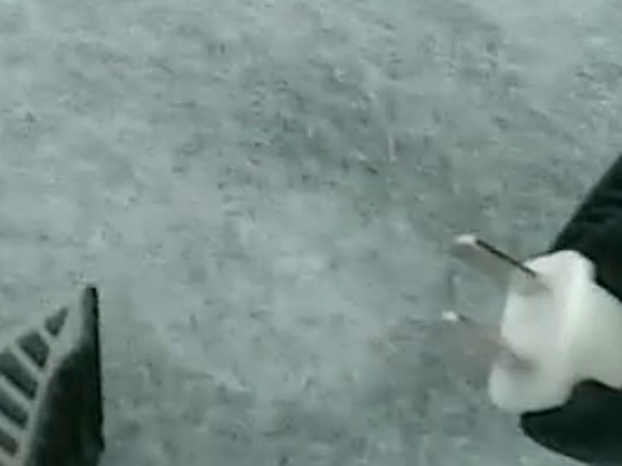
camera to the spot at pixel (569, 69) distance pls
Use a full sentence.
In this image, the depth of the spot at pixel (569, 69) is roughly 25.3cm.
closer one? the spot at pixel (473, 113) / the spot at pixel (129, 265)
Use a full sentence.
In the comparison between the spot at pixel (473, 113) and the spot at pixel (129, 265), the closer to the camera is the spot at pixel (129, 265).
The spot at pixel (415, 350) is how far from the camera? Use a full sentence.
The distance from the camera to the spot at pixel (415, 350) is 21.2cm.
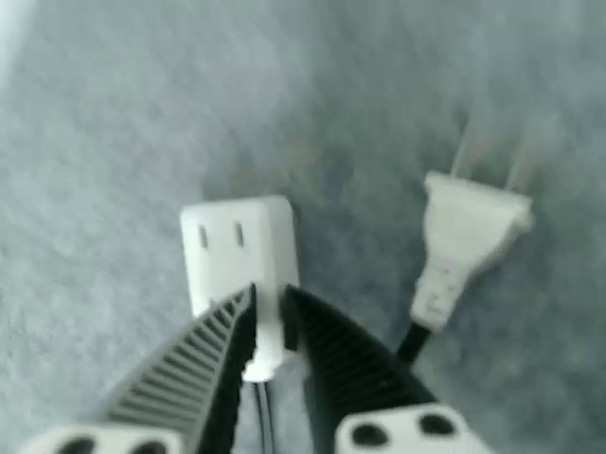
camera to the white outlet socket at (238, 244) distance pls
Use a full sentence.
In this image, the depth of the white outlet socket at (238, 244) is roughly 13.6cm.
closer one? the white two-prong plug at (471, 237) / the spot at pixel (365, 140)
Use a full sentence.
In the comparison between the white two-prong plug at (471, 237) and the spot at pixel (365, 140), the closer to the camera is the white two-prong plug at (471, 237).
The spot at pixel (587, 112) is how far from the camera? Use a full sentence.
The distance from the camera to the spot at pixel (587, 112) is 11.5cm.
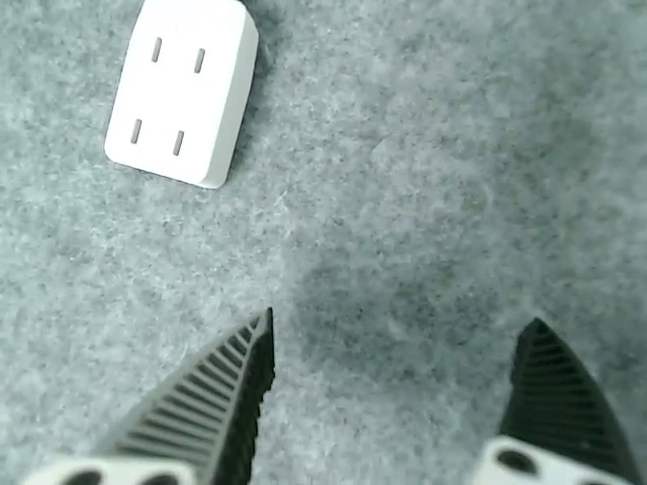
camera to the spot at pixel (607, 357) distance pls
Use a full sentence.
In this image, the depth of the spot at pixel (607, 357) is roughly 14.0cm.
The slotted outlet block at (182, 91) is how far from the camera? Use a full sentence.
The distance from the camera to the slotted outlet block at (182, 91) is 13.9cm.
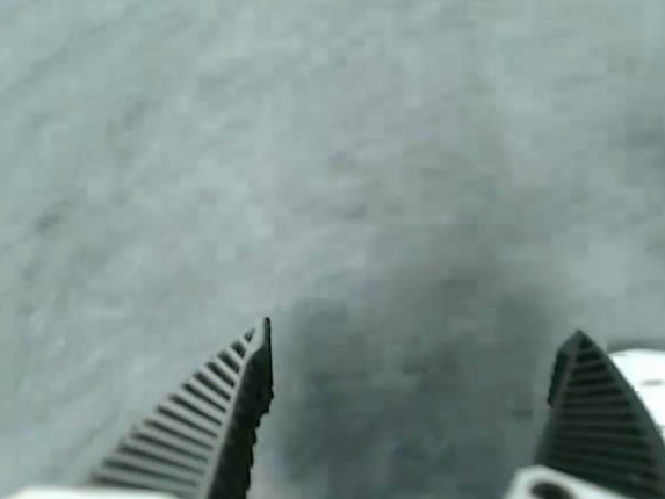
camera to the spot at pixel (454, 131) distance pls
Use a full sentence.
In this image, the depth of the spot at pixel (454, 131) is roughly 16.0cm.
The spot at pixel (641, 341) is how far from the camera? Use a full sentence.
The distance from the camera to the spot at pixel (641, 341) is 15.6cm.
